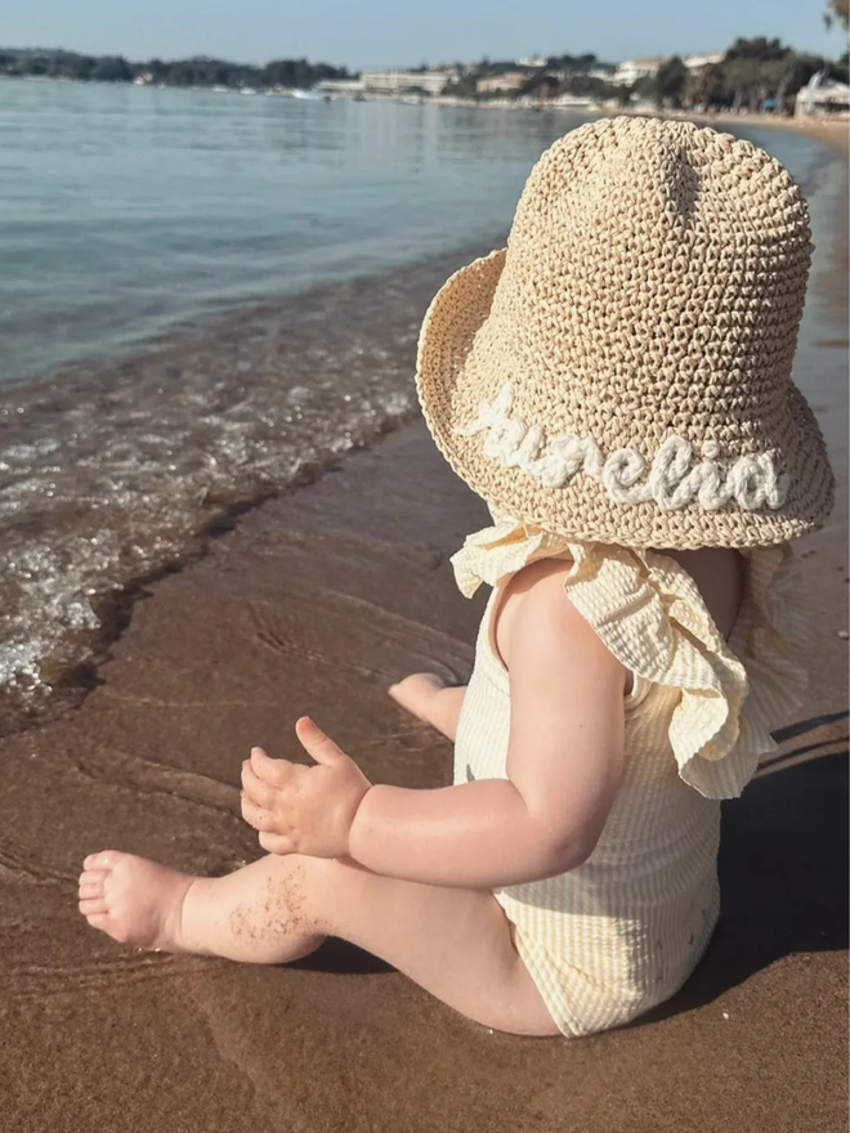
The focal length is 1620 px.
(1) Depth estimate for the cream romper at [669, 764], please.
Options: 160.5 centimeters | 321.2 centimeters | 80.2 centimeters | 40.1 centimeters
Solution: 80.2 centimeters
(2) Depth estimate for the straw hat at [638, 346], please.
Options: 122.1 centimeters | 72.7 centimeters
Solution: 72.7 centimeters
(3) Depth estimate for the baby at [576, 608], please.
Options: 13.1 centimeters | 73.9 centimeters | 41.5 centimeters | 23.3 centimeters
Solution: 73.9 centimeters
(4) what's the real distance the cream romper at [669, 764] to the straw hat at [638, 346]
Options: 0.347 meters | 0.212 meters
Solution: 0.212 meters
